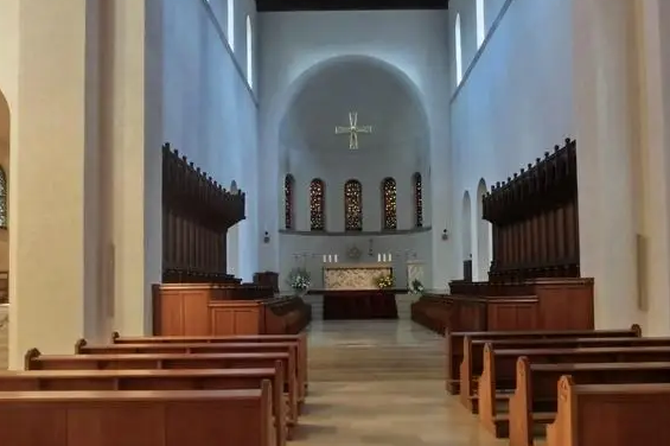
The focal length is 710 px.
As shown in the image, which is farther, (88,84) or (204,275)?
(204,275)

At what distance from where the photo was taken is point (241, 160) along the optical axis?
69.9ft

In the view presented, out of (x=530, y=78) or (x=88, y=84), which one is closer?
(x=88, y=84)

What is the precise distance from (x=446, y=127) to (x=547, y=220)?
38.7 ft

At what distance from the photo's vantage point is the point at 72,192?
8420mm

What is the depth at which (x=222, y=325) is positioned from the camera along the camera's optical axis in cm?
1006

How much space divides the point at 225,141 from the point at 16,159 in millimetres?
10176

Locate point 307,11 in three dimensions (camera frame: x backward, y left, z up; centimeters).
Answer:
(-2493, 94, 730)

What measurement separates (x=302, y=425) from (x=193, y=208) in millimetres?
7784

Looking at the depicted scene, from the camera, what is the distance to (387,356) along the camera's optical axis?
1072cm

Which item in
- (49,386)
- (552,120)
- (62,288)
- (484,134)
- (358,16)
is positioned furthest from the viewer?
(358,16)

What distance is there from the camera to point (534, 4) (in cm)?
1427

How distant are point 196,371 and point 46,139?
4.71 m

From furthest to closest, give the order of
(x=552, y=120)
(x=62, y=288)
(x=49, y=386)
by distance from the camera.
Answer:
(x=552, y=120)
(x=62, y=288)
(x=49, y=386)

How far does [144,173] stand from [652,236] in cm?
662

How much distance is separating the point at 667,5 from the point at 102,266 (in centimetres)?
757

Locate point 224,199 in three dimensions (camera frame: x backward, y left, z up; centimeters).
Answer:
(-1612, 249, 52)

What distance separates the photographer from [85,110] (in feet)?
28.3

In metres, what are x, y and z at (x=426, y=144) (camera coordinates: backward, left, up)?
(-26.37, -3.39, 2.91)

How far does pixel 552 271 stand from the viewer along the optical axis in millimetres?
12687

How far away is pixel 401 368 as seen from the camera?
10.2 m

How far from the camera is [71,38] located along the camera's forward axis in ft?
28.5
